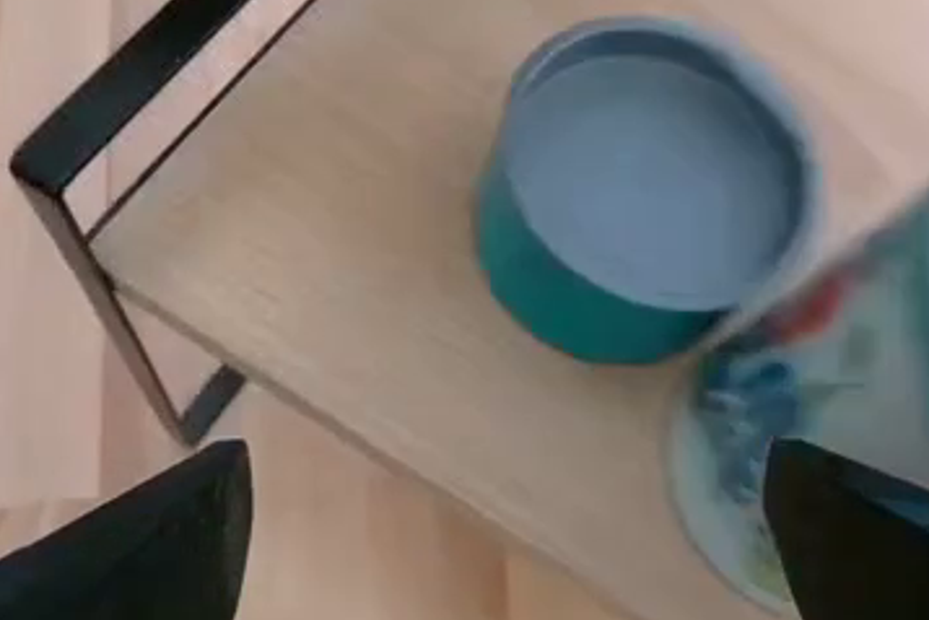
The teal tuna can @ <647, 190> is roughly 63 millimeters across.
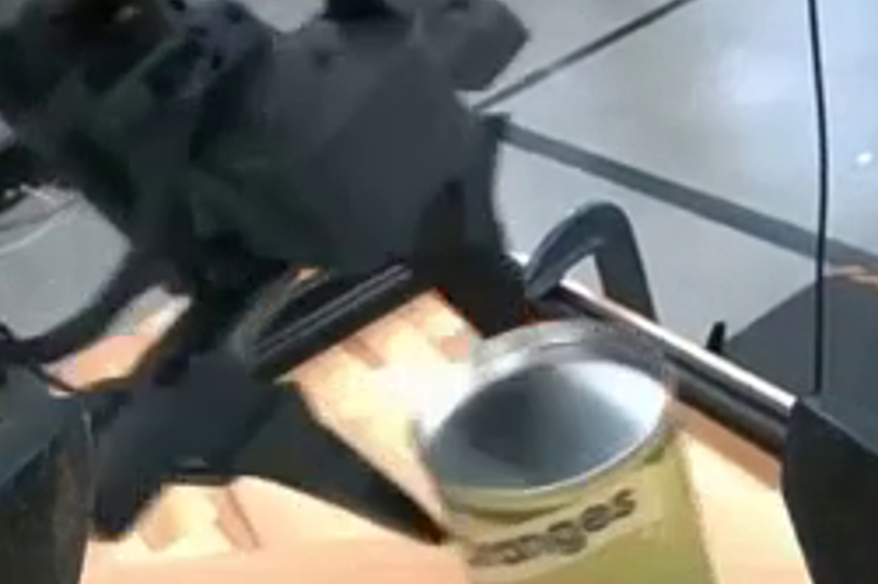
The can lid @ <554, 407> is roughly 67 millimeters across.
